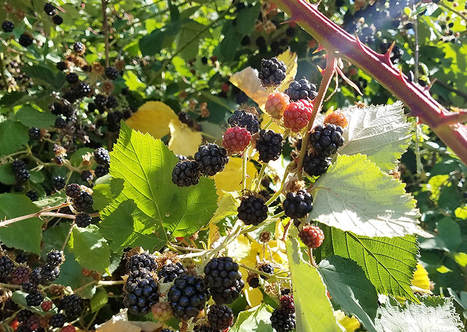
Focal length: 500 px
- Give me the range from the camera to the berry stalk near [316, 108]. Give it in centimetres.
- 30.6cm from the camera.
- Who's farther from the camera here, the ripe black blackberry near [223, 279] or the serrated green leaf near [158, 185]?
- Looks like the serrated green leaf.
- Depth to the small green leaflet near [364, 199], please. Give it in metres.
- The depth is 0.297m.
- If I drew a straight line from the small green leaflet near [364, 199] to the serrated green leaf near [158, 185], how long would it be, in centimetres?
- Roughly 16.7cm in a straight line.
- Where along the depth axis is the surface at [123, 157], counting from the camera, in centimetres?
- 38.6cm, roughly.
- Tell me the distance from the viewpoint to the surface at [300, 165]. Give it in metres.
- Roughly 0.320m.
